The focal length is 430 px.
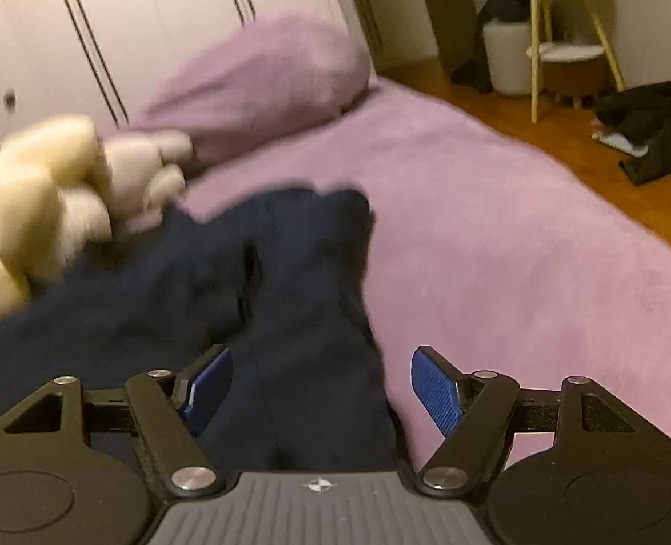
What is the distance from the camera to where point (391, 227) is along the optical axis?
40.3 centimetres

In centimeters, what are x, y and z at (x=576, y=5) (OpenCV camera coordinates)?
(115.1, -122.9, 148.1)

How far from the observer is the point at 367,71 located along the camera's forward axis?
807mm

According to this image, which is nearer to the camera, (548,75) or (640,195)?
(640,195)

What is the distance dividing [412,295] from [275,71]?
0.571m

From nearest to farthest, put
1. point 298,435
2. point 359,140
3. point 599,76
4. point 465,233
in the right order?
1. point 298,435
2. point 465,233
3. point 359,140
4. point 599,76

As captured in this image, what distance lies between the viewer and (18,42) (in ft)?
4.945

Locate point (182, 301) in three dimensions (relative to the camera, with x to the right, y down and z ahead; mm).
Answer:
(-130, 25, 349)

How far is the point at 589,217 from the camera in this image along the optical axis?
32.5 cm

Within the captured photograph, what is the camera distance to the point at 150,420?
2.85 inches

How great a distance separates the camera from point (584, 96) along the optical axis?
5.340ft

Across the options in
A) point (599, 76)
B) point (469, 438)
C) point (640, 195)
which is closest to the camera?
point (469, 438)

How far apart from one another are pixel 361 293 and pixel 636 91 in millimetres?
1628

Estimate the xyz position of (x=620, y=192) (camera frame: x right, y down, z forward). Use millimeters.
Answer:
(907, -241, 1120)

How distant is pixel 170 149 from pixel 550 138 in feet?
4.827

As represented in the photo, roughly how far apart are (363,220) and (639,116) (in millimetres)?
1472

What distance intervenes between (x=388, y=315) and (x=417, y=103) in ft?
1.738

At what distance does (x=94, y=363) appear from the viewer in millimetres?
326

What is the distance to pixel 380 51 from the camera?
128.48 inches

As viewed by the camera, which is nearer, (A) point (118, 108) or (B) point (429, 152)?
(B) point (429, 152)

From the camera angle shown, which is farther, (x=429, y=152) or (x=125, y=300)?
(x=429, y=152)

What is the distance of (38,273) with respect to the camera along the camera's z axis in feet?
1.816

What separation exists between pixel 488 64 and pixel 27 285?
7.590 feet
